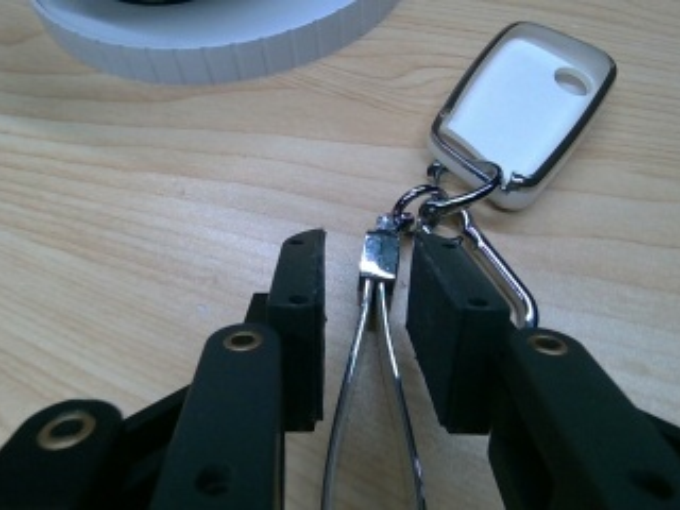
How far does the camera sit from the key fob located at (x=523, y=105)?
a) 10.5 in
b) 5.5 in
b)

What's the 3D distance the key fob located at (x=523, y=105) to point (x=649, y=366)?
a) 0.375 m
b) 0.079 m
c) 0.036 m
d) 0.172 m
b)

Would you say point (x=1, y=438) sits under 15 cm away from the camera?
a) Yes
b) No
a)

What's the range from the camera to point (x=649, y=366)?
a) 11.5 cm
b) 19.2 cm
a)

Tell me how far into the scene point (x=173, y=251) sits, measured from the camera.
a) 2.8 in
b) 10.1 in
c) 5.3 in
c)

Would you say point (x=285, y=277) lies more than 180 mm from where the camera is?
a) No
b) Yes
a)

